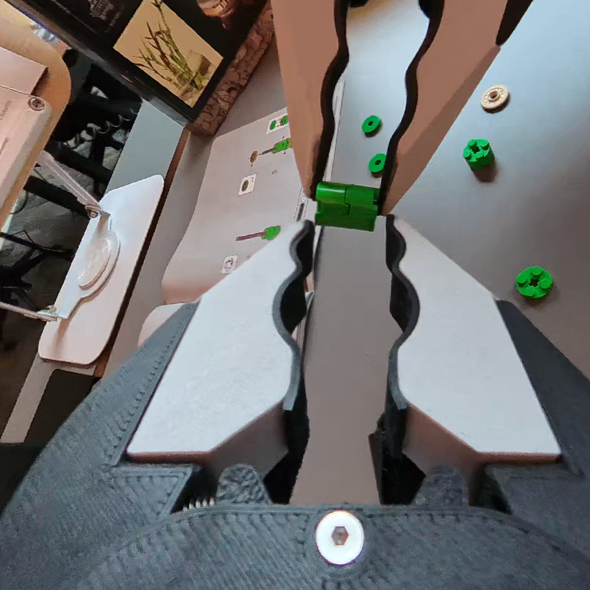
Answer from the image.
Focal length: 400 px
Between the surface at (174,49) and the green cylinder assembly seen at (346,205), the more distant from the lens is the surface at (174,49).
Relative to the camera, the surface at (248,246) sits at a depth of 34.0 cm.
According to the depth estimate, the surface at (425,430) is 6.8 cm from the camera.
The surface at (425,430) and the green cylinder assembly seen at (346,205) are 8.2 cm apart.
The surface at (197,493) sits 6.8 cm from the camera.
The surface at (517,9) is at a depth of 10.2 cm.
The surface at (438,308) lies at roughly 8.9 cm from the camera.
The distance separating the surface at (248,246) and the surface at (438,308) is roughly 26.5 cm.
